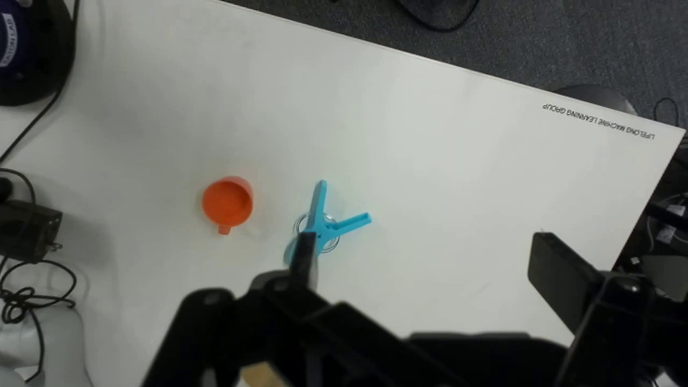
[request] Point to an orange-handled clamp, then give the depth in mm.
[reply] Not in view.
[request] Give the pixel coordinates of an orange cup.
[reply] (229, 203)
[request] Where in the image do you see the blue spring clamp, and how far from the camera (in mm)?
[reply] (324, 230), 497 mm
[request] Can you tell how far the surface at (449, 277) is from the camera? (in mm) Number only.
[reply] 552
